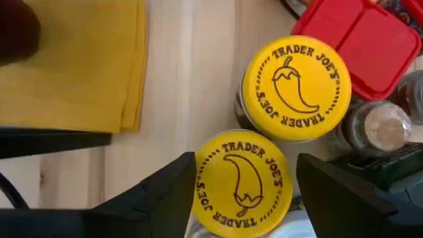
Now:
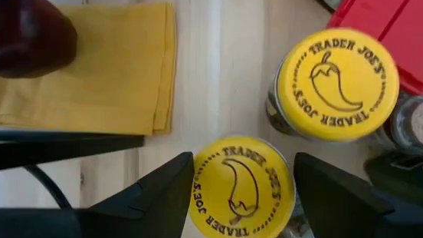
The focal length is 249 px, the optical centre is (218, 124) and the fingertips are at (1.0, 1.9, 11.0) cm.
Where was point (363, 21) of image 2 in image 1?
[323, 30]
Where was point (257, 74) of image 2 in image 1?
[227, 75]
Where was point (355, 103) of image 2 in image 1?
[313, 106]
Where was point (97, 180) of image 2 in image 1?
[59, 179]
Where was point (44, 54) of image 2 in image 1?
[3, 44]
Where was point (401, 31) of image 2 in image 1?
[356, 41]
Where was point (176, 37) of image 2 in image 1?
[147, 34]
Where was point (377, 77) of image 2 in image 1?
[332, 83]
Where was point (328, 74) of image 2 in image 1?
[289, 78]
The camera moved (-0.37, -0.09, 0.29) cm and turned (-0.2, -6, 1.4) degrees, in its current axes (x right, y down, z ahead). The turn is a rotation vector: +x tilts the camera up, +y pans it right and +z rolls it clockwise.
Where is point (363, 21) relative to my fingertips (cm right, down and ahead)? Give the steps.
In image 1: (323, 30)
Lens distortion: small
Without the rotation = (323, 30) rotated by (0.2, 6, -1.4) degrees = (353, 21)
Disparity in x = 353 − 363 = -10 px
Pixels from centre = 353 − 218 = 135 px
Depth = (focal length × move right − pixels from centre × move ahead) ÷ disparity = (249 × (-0.37) − 135 × 0.29) ÷ (-10) = (-92.13 − 39.15) ÷ (-10) = -131.28 ÷ (-10) = 13.1 cm
Right of the camera = (x − centre x) × depth ÷ focal length = (363 − 218) × 13.1 ÷ 249 = 7.6 cm
Down from the camera = (y − centre y) × depth ÷ focal length = (21 − 124) × 13.1 ÷ 249 = -5.4 cm
From the fingertips = (right, down, depth) − fingertips = (7.6, -5.4, 13.1) − (1.0, 1.9, 11.0) = (6.6, -7.3, 2.1) cm
Between the fingers? no
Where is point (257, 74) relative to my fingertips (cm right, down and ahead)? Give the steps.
In image 1: (227, 75)
Lens distortion: small
Without the rotation = (227, 75) rotated by (0.2, 6, -1.4) degrees = (252, 73)
Disparity in x = 252 − 257 = -5 px, too small to triangulate
Estimated depth ≈ 21.4 cm
Right of the camera = (x − centre x) × depth ÷ focal length = (257 − 218) × 21.4 ÷ 249 = 3.4 cm
Down from the camera = (y − centre y) × depth ÷ focal length = (74 − 124) × 21.4 ÷ 249 = -4.3 cm
From the fingertips = (right, down, depth) − fingertips = (3.4, -4.3, 21.4) − (1.0, 1.9, 11.0) = (2.4, -6.2, 10.4) cm
Between the fingers? no
